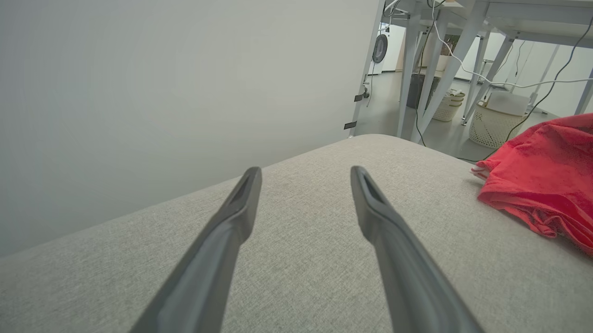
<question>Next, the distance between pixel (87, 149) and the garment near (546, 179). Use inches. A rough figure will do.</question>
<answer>27 in</answer>
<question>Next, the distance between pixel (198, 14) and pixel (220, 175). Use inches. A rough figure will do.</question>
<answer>13 in</answer>
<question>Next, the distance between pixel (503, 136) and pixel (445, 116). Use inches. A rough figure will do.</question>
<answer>31 in</answer>
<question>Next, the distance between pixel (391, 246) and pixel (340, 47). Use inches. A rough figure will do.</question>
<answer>25 in</answer>
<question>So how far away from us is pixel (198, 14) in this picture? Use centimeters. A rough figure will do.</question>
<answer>37 cm</answer>
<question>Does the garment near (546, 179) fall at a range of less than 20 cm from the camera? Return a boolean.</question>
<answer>false</answer>
